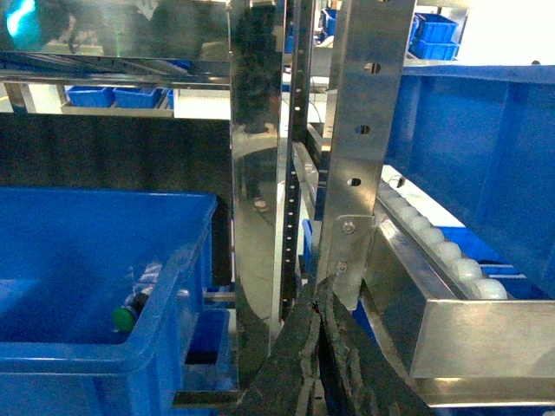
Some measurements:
### Let me know the depth of the surface at <108, 378>. (Unit: mm) Just the number.
254

### distance from the surface at <317, 216> to the surface at <108, 378>? (Unit: mm) Just the number.
225

### How far does the camera sit from the surface at <365, 241>? (Unit: mm) Just the number.
361

### How far off is the surface at <317, 216> from whoever took this picture? (Unit: mm) Just the number.
351

### 130 millimetres — is the surface at <257, 79> closer than that to the camera?
No.

### Find the distance between the surface at <470, 334> and the camera. (Unit: mm) Just the number.
245

